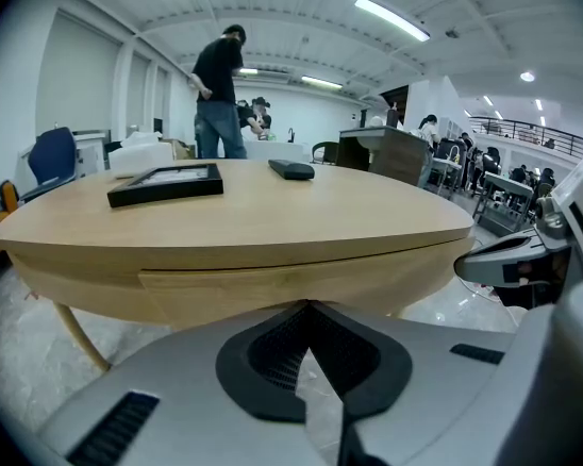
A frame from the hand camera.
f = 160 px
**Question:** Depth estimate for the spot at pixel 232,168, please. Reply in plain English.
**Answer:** The camera depth at the spot at pixel 232,168 is 306 mm.

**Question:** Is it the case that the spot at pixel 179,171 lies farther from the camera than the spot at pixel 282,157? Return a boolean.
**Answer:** False

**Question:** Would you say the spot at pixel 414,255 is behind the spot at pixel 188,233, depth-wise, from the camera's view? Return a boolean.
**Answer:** True

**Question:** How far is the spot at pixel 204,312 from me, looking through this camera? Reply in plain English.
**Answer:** The range from the camera to the spot at pixel 204,312 is 99 mm.

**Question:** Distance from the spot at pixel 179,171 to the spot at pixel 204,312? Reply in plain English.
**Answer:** The spot at pixel 204,312 and the spot at pixel 179,171 sit about 215 mm from each other.

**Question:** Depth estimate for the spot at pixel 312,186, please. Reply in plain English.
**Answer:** The spot at pixel 312,186 sits 211 mm from the camera.

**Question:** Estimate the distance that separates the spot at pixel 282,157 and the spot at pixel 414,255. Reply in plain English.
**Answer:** Going straight from the spot at pixel 282,157 to the spot at pixel 414,255 covers 2080 mm.

